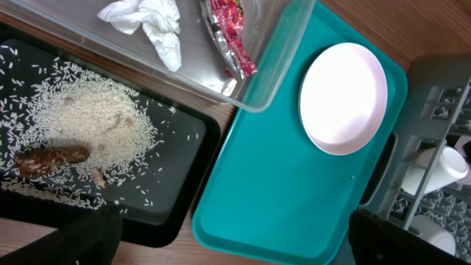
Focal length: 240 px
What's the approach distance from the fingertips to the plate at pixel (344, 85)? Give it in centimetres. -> 33.7 centimetres forward.
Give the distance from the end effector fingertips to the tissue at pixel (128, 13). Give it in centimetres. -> Roughly 25.5 centimetres.
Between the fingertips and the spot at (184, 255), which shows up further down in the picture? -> In the picture, the spot at (184, 255) appears further down.
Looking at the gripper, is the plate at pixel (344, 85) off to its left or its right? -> Easy: right.
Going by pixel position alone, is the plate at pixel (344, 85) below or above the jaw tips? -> In the frame, the plate at pixel (344, 85) is above the jaw tips.
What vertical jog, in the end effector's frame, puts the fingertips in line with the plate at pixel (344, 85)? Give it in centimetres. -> Move the gripper 3.6 centimetres down.
